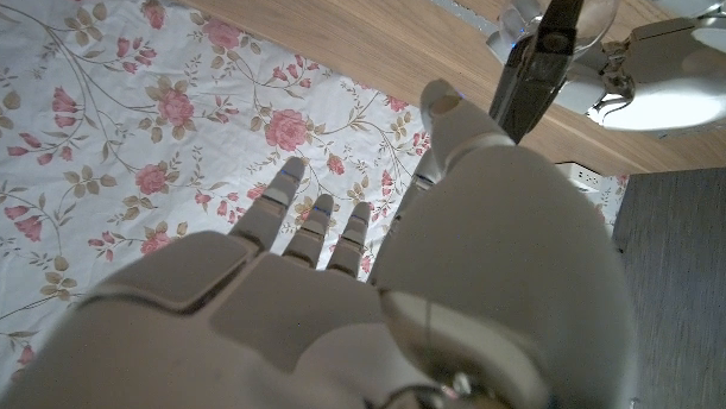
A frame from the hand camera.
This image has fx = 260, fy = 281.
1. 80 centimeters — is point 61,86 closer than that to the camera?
Yep
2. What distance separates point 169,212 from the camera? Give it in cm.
~47.5 centimeters
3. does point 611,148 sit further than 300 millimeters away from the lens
Yep
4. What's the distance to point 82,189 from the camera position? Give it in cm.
~43.7 centimeters
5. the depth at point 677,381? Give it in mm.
~1260 millimeters
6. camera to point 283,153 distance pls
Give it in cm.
~54.1 centimeters
